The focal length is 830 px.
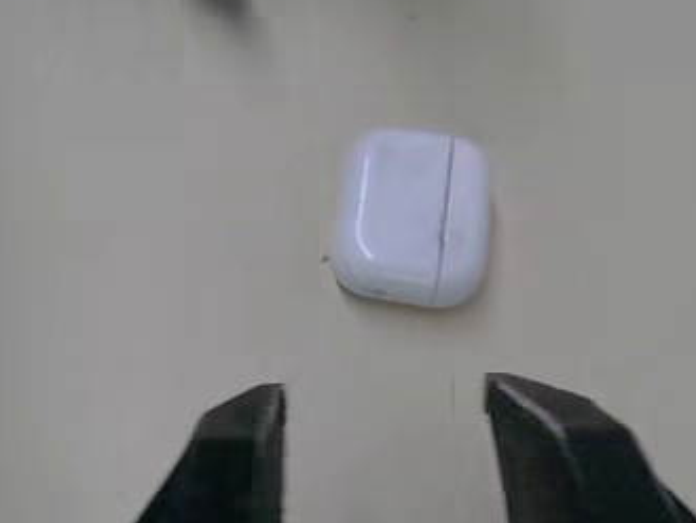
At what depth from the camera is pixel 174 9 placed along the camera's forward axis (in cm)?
27.1

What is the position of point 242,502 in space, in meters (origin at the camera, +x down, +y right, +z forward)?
(0.021, -0.009, 0.069)

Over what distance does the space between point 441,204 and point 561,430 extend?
16.5 centimetres

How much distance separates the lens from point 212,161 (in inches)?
9.92

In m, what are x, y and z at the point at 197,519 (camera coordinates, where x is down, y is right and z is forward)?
(0.022, -0.013, 0.068)

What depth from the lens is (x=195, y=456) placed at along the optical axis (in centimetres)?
7.4

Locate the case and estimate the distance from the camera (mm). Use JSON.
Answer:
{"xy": [413, 217], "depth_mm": 236}

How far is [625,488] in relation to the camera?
0.068m

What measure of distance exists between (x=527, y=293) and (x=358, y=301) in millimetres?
50

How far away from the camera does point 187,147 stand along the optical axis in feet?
0.831

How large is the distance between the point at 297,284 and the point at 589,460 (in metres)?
0.171

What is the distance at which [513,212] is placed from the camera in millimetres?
256

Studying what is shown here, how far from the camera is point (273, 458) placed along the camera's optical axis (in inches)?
3.20

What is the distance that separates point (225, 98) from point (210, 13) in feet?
0.103

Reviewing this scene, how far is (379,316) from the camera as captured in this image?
0.236 meters
